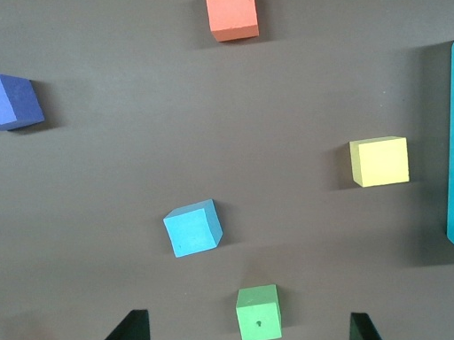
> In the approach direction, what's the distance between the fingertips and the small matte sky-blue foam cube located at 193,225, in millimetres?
approximately 315 millimetres
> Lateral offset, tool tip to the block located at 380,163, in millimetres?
right: 155 millimetres
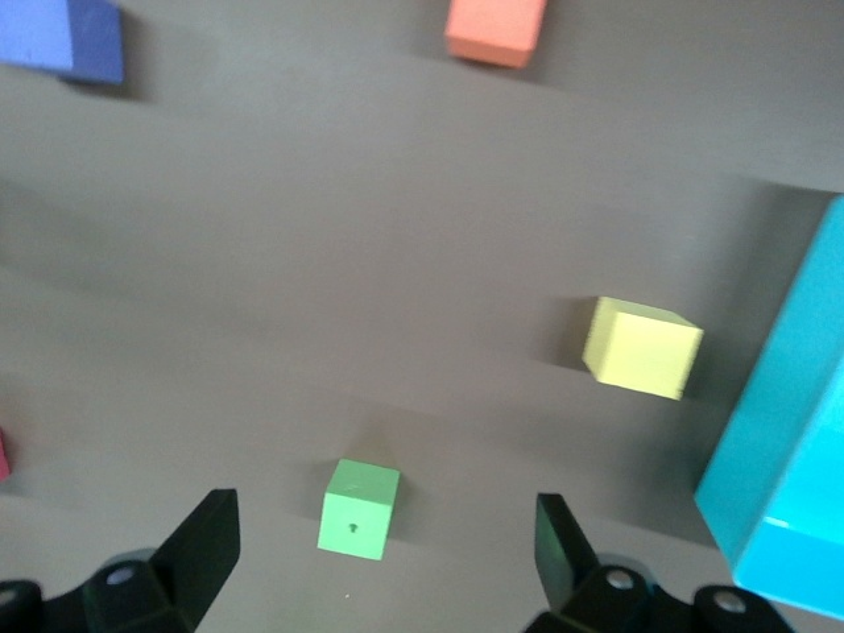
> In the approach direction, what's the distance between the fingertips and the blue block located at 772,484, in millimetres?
approximately 204 millimetres
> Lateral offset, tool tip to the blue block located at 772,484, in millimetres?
right: 273 millimetres
